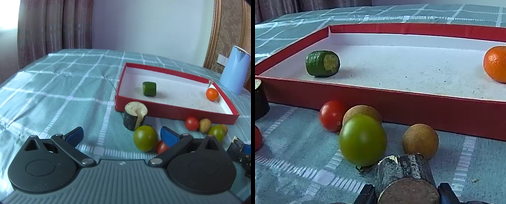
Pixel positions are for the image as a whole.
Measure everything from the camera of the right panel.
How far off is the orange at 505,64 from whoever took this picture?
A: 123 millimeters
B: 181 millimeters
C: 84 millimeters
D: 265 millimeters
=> D
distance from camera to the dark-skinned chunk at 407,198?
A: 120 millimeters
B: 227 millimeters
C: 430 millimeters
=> A
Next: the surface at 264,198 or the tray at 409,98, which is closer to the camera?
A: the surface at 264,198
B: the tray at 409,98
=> A
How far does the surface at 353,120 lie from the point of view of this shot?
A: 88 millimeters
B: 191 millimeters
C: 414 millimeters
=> B
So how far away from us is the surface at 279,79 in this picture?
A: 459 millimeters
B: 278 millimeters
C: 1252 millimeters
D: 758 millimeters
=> B
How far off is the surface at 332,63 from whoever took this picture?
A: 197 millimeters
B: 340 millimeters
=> B
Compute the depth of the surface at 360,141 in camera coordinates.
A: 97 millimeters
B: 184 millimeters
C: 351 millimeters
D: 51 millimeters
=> B
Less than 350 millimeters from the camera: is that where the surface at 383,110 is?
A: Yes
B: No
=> A
